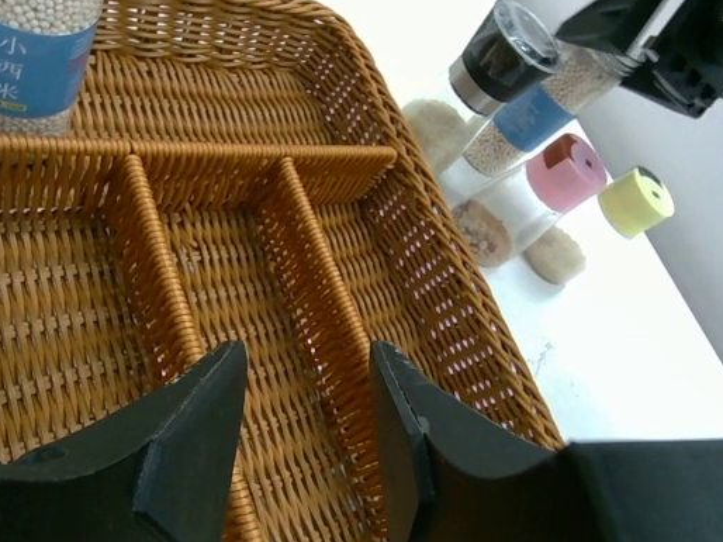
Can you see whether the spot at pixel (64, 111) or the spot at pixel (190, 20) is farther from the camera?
spot at pixel (190, 20)
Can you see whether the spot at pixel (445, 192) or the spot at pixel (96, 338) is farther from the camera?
spot at pixel (445, 192)
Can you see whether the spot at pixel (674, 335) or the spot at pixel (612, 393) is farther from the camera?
spot at pixel (674, 335)
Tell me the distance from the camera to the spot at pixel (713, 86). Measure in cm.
38.9
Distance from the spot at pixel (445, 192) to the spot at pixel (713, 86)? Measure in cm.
19.6
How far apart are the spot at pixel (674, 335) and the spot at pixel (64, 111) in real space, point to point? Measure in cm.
58.8
